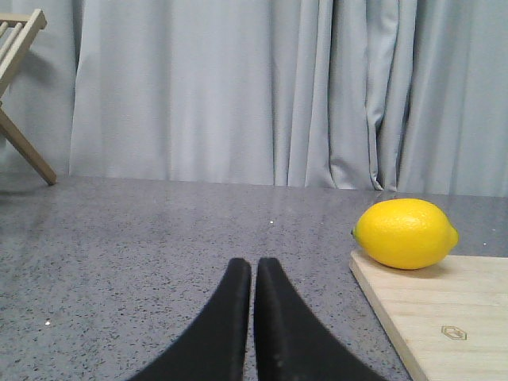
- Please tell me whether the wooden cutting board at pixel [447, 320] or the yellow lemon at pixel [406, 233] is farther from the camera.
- The yellow lemon.
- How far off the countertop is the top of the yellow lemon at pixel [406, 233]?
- About 8.2 cm.
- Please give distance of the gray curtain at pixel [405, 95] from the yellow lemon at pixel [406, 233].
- About 40.5 cm.
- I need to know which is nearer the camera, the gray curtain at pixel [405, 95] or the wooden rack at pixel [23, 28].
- The wooden rack.
